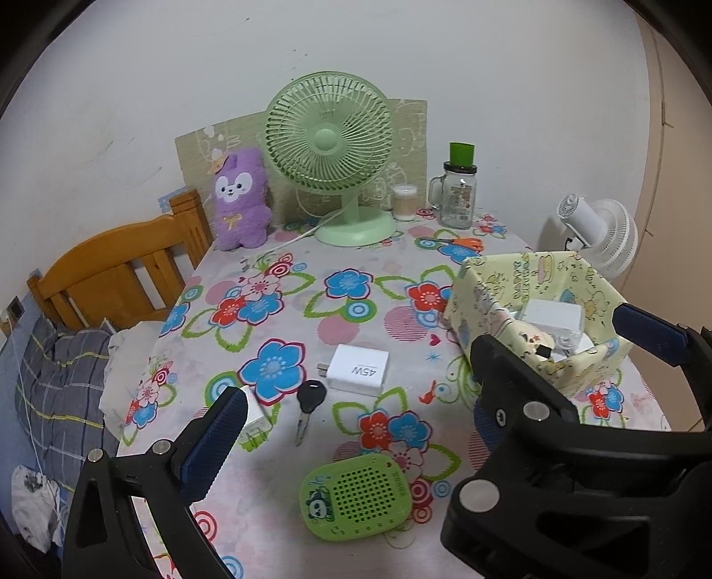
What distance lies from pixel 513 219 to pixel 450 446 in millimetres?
742

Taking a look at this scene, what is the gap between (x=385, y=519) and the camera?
16.9cm

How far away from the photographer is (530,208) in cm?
68.8

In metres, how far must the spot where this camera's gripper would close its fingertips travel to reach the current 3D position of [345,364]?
0.144

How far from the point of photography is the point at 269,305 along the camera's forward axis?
0.393 meters

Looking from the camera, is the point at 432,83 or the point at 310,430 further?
the point at 432,83

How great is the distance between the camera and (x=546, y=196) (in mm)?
661

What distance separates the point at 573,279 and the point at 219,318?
51.8 cm

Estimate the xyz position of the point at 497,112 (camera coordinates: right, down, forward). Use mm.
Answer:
(353, -507, 495)

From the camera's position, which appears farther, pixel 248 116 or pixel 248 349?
pixel 248 116

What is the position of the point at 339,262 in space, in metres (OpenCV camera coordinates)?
(-0.033, -0.084, 0.471)

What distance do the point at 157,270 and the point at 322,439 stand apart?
0.688m

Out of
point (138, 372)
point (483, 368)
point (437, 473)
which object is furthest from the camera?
point (138, 372)

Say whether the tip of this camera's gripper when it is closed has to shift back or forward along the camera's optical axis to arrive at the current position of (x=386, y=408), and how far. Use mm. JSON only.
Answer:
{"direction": "forward", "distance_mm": 127}

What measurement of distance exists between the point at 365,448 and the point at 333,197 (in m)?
0.561

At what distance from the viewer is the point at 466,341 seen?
283mm

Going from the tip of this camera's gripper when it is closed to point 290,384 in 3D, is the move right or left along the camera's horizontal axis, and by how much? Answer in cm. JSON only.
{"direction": "left", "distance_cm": 7.5}

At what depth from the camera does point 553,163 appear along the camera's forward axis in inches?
23.07

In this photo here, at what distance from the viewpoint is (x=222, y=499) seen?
7.31 inches

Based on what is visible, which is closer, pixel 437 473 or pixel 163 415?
pixel 437 473

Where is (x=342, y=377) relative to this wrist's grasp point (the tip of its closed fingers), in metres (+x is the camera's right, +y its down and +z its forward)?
(-0.016, 0.030, 0.132)

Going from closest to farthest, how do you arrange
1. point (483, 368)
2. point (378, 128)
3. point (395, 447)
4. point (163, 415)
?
point (483, 368) → point (395, 447) → point (163, 415) → point (378, 128)

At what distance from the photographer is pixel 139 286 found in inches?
25.14

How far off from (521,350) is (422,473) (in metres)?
0.133

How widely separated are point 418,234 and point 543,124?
54.8 centimetres

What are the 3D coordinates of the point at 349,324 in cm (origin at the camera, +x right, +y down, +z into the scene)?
(-1.2, 1.7, 35.1)

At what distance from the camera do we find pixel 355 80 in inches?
11.48
